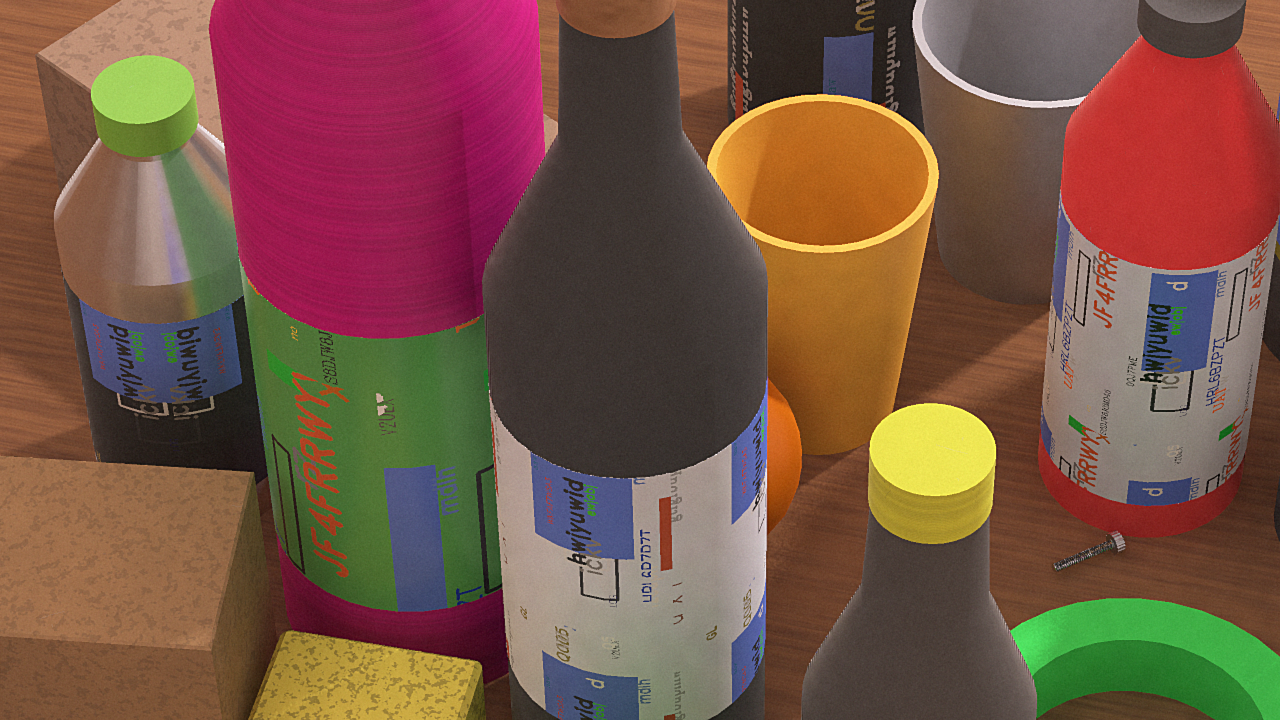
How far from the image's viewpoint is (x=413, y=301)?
101.1cm

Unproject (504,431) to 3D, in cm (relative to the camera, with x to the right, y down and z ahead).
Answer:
(-3.7, 1.9, 100.4)

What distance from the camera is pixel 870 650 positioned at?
36.16 inches

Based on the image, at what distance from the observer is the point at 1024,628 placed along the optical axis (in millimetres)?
1114

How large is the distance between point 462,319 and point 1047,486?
0.810 ft

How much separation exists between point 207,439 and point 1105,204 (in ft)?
0.936

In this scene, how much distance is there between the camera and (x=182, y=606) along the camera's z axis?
1.045 meters

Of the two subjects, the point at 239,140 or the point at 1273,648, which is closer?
the point at 239,140

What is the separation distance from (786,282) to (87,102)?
0.255 meters

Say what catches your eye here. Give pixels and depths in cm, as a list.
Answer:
- cup (1005, 135): 117.7 cm

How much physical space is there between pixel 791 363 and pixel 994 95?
0.347 feet

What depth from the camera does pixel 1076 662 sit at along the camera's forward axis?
1.113m

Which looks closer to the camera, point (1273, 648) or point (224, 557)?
point (224, 557)

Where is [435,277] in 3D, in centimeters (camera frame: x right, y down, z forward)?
(-5.5, -2.2, 100.7)

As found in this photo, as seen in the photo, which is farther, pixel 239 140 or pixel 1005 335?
pixel 1005 335

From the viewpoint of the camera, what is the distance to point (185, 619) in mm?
1042

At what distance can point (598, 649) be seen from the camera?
1041mm

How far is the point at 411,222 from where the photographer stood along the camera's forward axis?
3.247ft
